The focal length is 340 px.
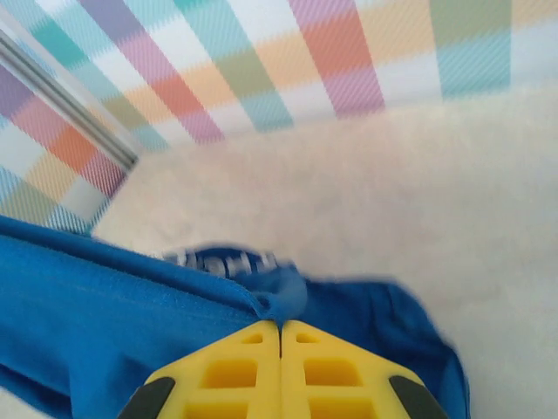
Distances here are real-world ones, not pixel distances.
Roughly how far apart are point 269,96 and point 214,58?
0.379 feet

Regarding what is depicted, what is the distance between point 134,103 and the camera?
757 millimetres

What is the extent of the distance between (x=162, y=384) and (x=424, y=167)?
46.7 centimetres

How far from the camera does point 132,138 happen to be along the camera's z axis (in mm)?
869

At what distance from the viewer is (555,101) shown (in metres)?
0.43

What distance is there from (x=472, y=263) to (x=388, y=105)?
311mm

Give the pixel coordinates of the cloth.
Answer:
(130, 305)

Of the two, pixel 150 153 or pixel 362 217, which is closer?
pixel 362 217

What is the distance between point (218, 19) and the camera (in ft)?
1.75

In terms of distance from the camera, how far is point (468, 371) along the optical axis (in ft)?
1.01

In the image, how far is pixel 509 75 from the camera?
47.5 centimetres

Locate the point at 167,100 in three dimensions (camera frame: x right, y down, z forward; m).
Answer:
(-0.225, -0.231, 0.718)

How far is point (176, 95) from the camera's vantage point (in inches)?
27.48

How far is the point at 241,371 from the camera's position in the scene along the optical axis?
7.2cm

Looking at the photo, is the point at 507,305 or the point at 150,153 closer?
the point at 507,305

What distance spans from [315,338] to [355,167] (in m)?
0.47

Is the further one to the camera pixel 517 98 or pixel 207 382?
pixel 517 98

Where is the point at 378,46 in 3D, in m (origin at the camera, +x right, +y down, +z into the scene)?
(0.152, -0.239, 0.497)
